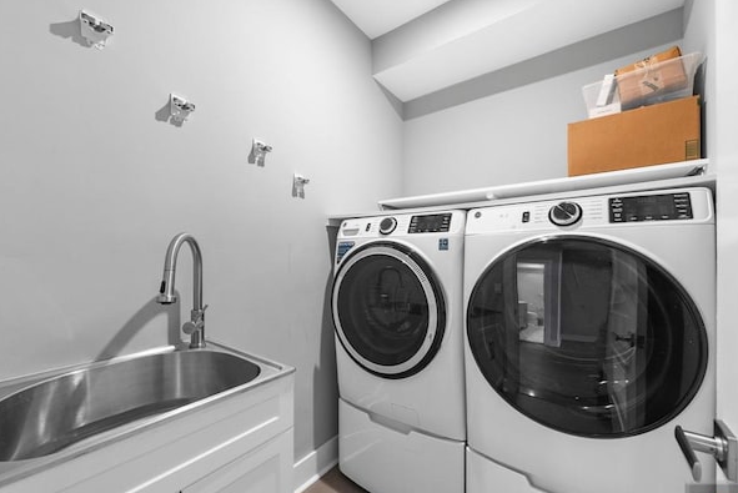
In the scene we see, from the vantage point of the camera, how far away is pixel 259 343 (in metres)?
1.36

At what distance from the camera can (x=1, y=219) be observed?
765mm

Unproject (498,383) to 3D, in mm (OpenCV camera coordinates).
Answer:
(469, 498, 1096)

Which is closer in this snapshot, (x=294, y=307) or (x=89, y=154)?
(x=89, y=154)

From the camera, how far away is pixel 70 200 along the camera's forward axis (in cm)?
87

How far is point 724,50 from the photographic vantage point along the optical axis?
1.59 feet

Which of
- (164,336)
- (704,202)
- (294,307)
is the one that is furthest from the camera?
(294,307)

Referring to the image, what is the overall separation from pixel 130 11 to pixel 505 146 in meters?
1.99

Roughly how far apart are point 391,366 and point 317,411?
627mm

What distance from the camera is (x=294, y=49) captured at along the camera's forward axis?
158 centimetres

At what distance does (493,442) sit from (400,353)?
1.51 ft

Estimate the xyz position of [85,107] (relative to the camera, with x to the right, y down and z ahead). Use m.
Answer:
(-0.86, -0.42, 0.91)

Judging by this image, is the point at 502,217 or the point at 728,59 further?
the point at 502,217

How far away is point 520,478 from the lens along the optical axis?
1059 millimetres

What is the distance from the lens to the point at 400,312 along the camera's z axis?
1348mm

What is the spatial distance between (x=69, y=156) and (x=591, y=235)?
1.60m

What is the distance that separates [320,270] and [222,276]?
56 centimetres

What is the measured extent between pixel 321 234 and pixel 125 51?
3.46 ft

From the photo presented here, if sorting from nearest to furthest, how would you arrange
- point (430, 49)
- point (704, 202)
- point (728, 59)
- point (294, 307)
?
point (728, 59), point (704, 202), point (294, 307), point (430, 49)

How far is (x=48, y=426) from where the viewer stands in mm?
781

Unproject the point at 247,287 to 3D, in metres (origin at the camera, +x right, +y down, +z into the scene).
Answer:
(-0.54, 0.18, 1.33)

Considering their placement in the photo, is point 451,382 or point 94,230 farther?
point 451,382

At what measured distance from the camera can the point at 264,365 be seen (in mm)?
925
